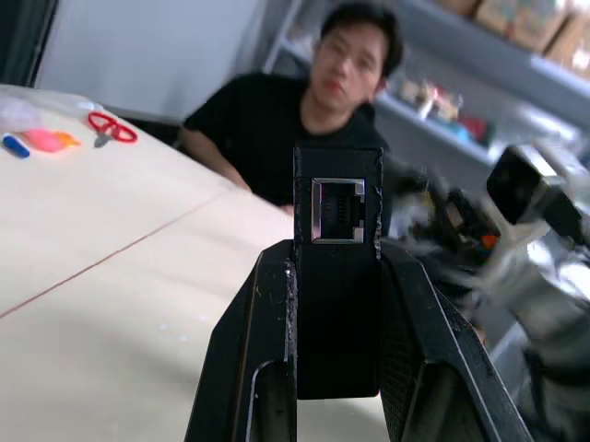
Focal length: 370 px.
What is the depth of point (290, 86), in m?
0.868
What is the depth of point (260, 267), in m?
0.081
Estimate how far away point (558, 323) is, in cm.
26.2
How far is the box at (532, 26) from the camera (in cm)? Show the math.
Real size ~ 21.2 cm
Edge pixels: (484, 26), (561, 26)
Size in pixels = 561 - 484 = 77 px
Distance from the camera = focal length * real size / size in pixels = 370 * 21.2 / 77 = 101.9 cm
